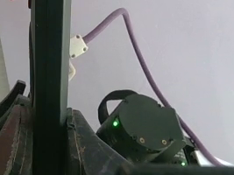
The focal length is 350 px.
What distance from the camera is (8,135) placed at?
0.336ft

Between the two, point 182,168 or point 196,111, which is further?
point 196,111

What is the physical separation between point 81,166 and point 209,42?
2.745 ft

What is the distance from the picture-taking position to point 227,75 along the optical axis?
88.5 centimetres

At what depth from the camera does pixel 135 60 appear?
0.866m

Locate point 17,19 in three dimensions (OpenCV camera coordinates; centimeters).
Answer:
(-24.7, -16.8, 82.1)

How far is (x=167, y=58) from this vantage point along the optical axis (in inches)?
34.27

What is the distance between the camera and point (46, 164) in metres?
0.122

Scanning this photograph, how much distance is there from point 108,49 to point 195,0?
240 mm

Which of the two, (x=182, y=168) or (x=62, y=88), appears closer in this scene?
(x=182, y=168)

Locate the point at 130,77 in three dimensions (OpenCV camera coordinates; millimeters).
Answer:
(30, -25, 866)

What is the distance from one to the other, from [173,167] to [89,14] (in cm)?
83.5

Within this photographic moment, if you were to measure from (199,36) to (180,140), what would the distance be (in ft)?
1.980

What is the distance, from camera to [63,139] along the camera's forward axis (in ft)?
0.393

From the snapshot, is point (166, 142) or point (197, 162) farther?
point (197, 162)

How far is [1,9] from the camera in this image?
813 mm

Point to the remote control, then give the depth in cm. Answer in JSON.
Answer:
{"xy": [50, 35], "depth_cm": 10.3}

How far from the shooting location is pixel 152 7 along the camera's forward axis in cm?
86.0
